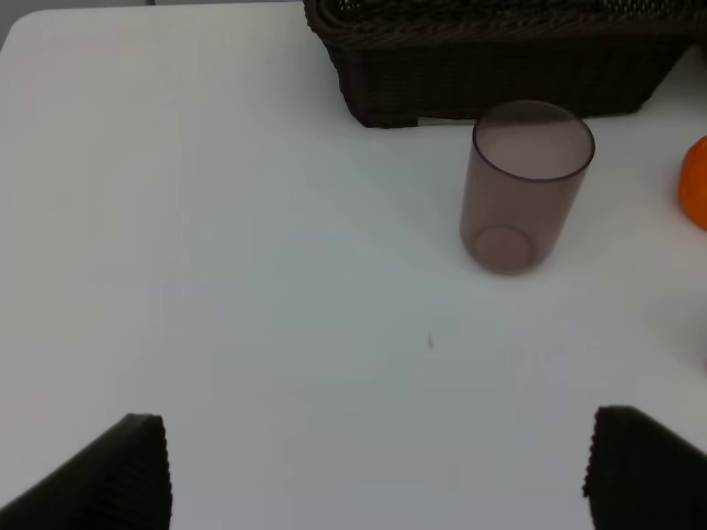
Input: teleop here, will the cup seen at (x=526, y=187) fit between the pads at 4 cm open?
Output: Nope
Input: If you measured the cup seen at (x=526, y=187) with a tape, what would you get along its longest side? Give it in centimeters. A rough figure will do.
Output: Around 11 cm
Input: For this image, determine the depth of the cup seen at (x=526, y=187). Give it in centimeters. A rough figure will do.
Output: Around 37 cm
